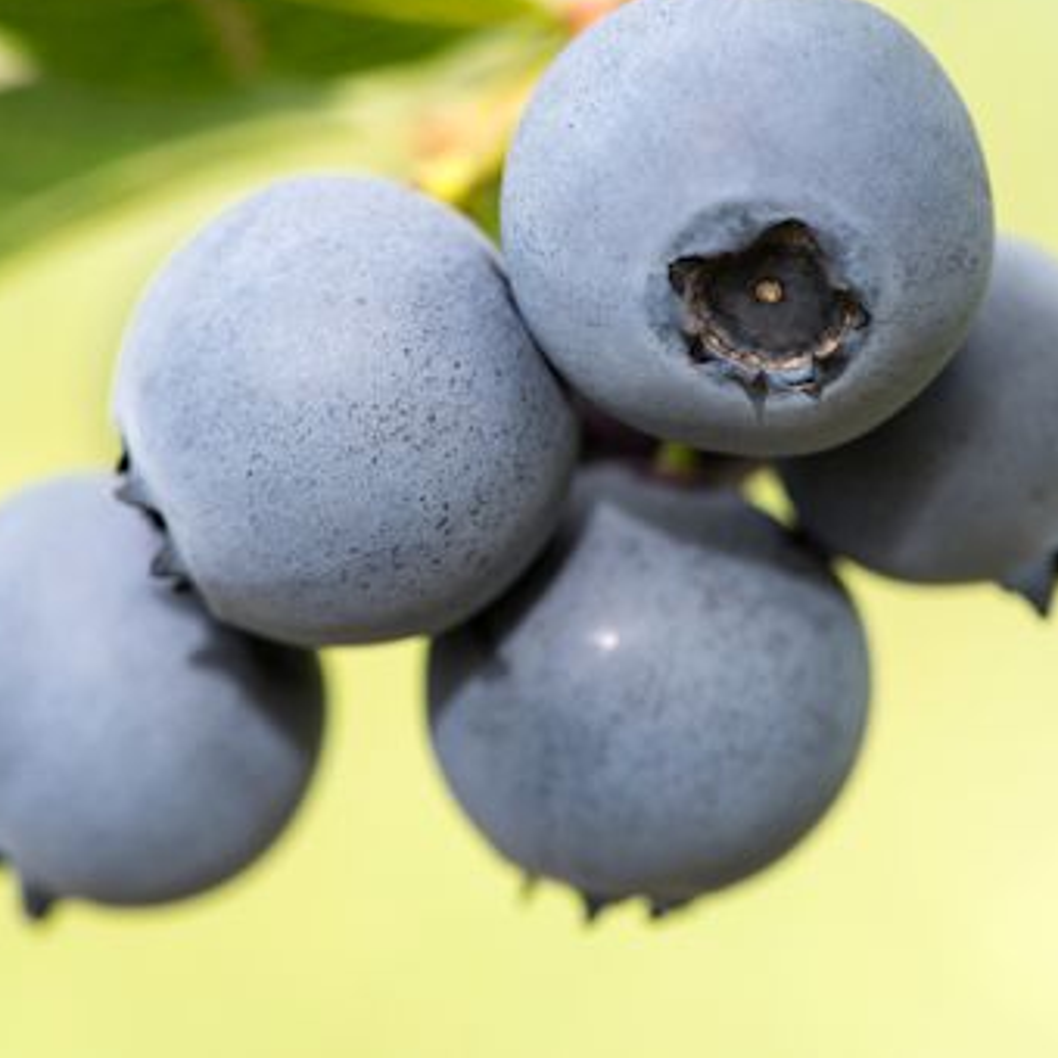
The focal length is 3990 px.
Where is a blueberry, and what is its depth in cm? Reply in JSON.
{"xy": [745, 216], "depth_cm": 11.7}
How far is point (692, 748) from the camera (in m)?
0.13
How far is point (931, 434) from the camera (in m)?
0.13
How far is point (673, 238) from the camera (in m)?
0.12
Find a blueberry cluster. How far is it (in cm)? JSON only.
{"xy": [536, 477], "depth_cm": 12.5}
